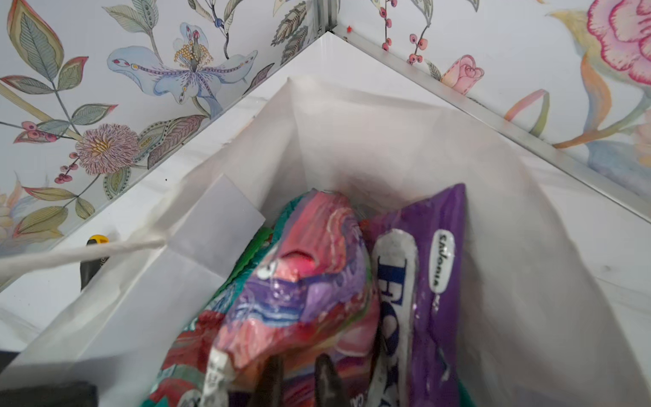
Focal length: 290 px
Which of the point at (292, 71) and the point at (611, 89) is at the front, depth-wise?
The point at (611, 89)
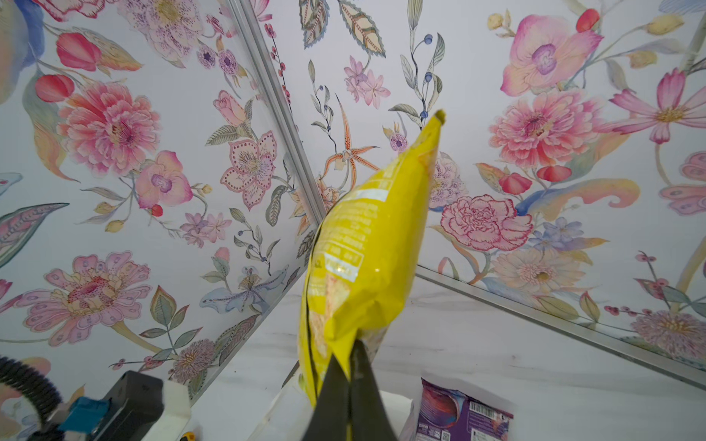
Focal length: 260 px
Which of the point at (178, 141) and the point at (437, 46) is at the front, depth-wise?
The point at (437, 46)
